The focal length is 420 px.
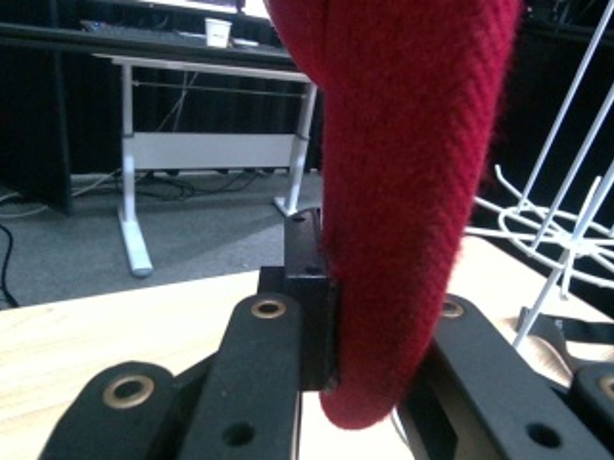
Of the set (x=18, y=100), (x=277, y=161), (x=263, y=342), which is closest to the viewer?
(x=263, y=342)

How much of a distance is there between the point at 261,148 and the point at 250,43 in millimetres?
426

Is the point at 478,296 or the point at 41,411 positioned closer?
the point at 41,411

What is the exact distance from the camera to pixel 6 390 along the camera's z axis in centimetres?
33.1

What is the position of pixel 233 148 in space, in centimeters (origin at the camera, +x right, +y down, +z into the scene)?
(-31.2, -34.4, 175.1)

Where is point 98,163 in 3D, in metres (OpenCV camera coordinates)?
(-0.992, -0.315, 1.948)

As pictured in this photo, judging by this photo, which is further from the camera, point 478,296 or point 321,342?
point 478,296

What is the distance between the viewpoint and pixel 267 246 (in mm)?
1747

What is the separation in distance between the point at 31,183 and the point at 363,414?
175.7 centimetres

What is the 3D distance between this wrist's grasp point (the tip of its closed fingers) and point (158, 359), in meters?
0.336

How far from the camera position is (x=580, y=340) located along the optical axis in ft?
1.775

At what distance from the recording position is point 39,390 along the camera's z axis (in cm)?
33.6

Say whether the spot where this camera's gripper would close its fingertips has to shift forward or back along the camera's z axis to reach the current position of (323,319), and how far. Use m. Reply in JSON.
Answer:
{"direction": "back", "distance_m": 0.030}

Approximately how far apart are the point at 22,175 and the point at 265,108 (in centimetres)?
103.1

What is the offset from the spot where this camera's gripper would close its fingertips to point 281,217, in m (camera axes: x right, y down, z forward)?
(-0.130, -0.061, 1.865)

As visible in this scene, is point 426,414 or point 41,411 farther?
point 41,411

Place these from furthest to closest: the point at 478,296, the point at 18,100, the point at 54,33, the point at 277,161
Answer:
the point at 277,161
the point at 18,100
the point at 54,33
the point at 478,296

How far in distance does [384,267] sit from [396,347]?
0.59 inches

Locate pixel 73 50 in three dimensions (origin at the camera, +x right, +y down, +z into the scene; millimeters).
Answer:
(-475, -366, 828)

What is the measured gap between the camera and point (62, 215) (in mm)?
1673

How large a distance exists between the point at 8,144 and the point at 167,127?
0.607 meters

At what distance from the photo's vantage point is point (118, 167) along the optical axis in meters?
1.981

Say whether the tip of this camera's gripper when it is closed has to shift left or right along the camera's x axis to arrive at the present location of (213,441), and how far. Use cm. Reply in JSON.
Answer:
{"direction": "left", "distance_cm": 1.7}

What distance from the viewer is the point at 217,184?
2.187 metres

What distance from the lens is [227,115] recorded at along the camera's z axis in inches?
74.23

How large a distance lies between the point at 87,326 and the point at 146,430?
41.4cm

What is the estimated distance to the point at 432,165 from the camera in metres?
0.056
